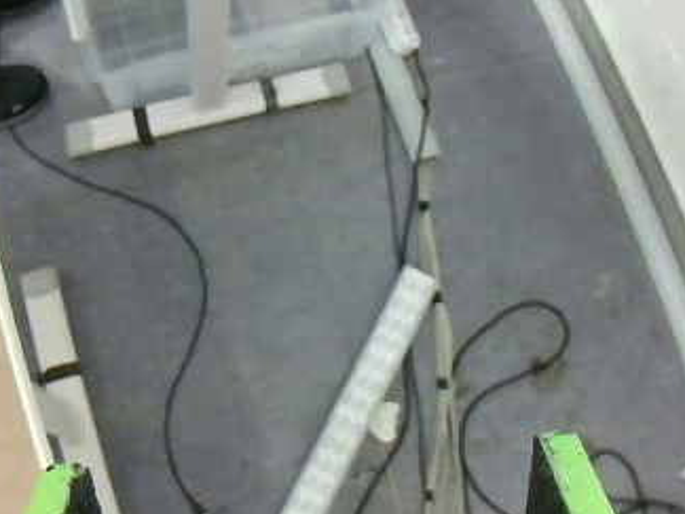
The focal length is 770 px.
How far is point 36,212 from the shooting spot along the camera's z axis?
125.1 cm

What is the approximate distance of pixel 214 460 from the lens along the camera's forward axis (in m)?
1.179

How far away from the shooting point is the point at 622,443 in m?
1.272

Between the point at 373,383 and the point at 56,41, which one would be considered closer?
the point at 373,383

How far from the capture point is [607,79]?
4.729 feet

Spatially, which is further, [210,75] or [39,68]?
[39,68]

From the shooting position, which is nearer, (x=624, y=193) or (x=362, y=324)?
(x=362, y=324)

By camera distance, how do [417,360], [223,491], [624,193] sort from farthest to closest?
[624,193], [417,360], [223,491]

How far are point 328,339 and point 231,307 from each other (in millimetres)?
168

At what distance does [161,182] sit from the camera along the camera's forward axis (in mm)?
1295

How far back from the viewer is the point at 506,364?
1288 mm

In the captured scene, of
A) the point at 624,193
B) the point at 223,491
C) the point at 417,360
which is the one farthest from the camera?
the point at 624,193

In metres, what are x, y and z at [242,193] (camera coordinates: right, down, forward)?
(-0.172, -0.109, 1.309)

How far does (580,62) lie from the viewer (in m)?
1.471

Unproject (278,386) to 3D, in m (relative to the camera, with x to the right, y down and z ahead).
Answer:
(-0.104, 0.207, 1.224)

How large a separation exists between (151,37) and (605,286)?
3.127 feet

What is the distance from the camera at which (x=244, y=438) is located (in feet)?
3.920

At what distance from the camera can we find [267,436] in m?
1.200

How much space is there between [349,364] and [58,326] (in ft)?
1.587

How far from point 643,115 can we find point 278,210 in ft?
2.369

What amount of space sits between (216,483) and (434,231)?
1.854 ft

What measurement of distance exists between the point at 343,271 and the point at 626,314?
528 millimetres

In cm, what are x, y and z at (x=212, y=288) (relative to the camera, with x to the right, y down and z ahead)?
(-21.4, 5.2, 125.5)
